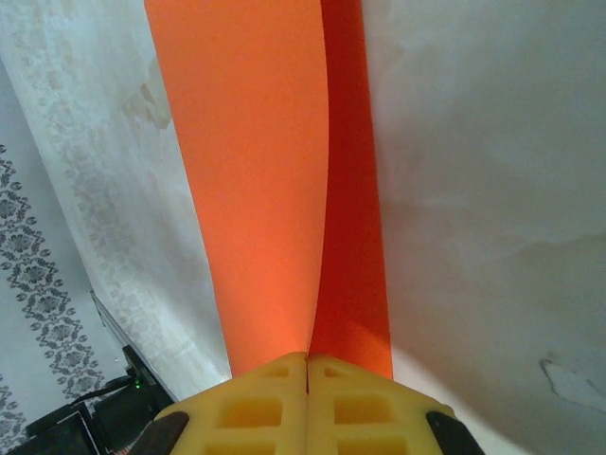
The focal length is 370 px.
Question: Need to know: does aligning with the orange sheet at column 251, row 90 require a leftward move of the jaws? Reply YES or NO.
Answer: YES

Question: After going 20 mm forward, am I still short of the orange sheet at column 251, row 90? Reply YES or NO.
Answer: YES

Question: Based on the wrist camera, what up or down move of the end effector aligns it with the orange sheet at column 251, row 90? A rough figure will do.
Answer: Approximately 63 mm up.

